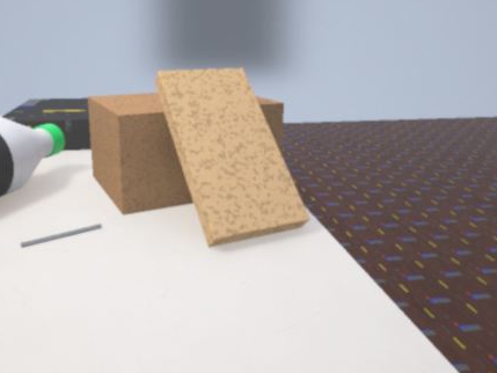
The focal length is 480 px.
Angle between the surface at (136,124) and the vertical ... 0°
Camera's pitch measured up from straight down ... 71°
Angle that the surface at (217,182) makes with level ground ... 44°
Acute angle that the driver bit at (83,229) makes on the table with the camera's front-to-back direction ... 51°
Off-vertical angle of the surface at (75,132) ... 0°
